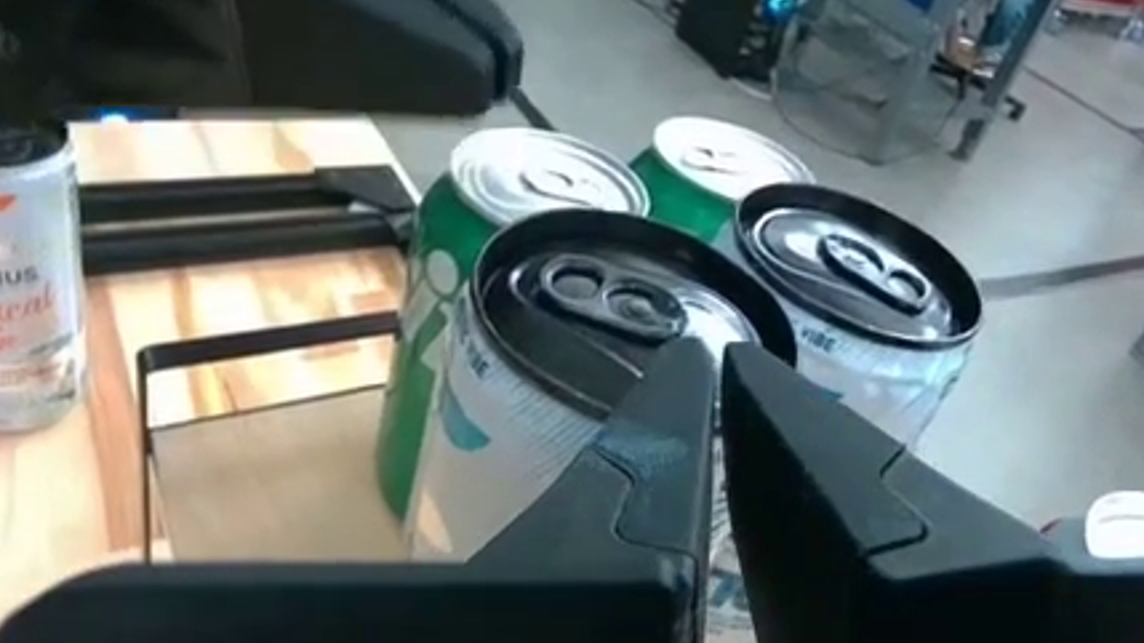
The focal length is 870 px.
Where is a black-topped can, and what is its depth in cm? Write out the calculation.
Position in the image: (878, 294)
Endpoints: (737, 212), (960, 372)
Apparent span = sqrt((960 - 737)^2 + (372 - 212)^2) = 274 px
Physical span ≈ 5.3 cm
Depth = focal length * physical span / apparent span = 870 * 5.3 / 274 = 16.8 cm
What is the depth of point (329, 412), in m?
0.30
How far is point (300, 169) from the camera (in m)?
0.68
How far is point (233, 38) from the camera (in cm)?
11.9
